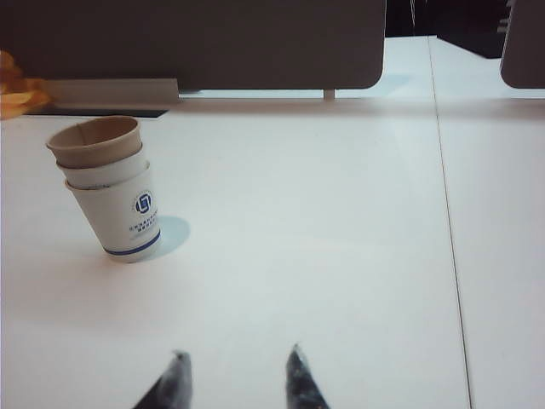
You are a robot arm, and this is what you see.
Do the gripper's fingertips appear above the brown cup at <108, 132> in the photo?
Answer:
no
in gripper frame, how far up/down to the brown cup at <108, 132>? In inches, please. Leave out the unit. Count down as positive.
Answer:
2.1
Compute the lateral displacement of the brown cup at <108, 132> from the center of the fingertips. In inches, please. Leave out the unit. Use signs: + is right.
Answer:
-6.2
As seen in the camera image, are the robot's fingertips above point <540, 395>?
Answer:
yes
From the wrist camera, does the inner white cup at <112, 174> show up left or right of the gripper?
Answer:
left
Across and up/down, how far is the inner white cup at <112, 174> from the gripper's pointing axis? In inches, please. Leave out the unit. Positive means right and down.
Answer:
(-5.2, 2.6)
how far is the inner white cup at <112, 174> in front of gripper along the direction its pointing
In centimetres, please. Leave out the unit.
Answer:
22.3
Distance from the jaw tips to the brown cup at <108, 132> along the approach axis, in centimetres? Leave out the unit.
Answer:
28.3
